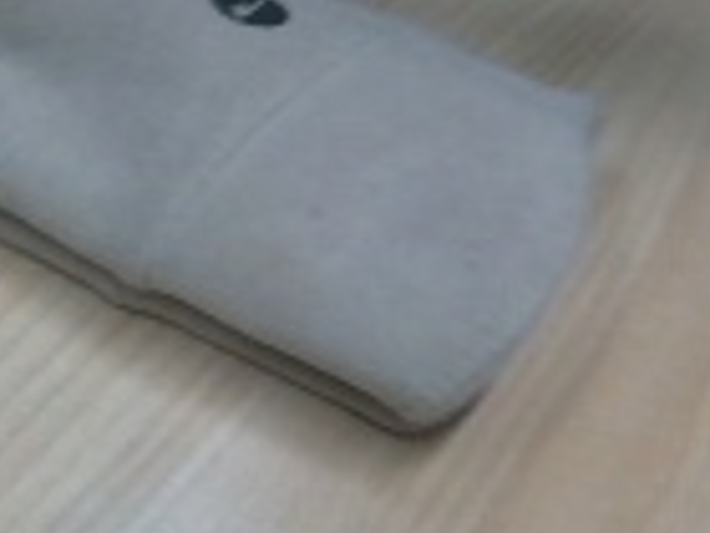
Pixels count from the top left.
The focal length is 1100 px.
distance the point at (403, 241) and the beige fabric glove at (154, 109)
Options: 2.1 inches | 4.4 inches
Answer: 2.1 inches
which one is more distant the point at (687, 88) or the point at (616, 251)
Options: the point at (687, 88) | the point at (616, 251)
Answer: the point at (687, 88)
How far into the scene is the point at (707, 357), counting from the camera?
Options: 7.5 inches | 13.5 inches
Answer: 7.5 inches
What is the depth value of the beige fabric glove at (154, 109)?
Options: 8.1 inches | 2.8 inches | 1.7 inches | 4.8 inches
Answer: 8.1 inches
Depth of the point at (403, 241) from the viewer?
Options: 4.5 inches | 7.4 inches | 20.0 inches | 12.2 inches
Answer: 7.4 inches
